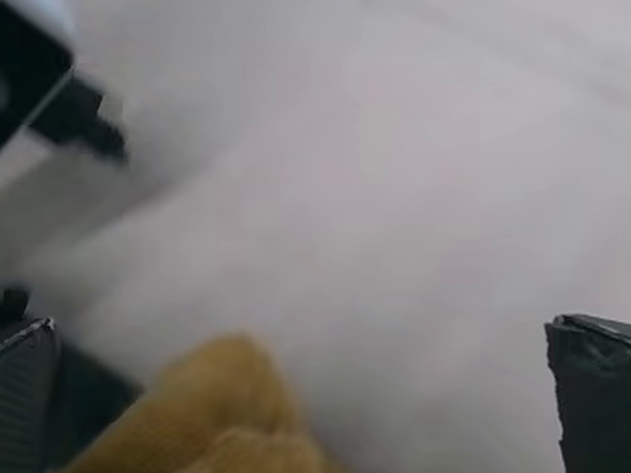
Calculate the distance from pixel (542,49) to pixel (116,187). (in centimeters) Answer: 18 centimeters
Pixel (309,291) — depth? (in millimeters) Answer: 222 millimeters
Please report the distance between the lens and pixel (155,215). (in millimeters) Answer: 241 millimeters
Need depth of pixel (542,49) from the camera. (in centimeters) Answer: 30 centimeters
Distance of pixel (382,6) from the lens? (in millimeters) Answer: 323 millimeters
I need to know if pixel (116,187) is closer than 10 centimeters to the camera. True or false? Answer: False
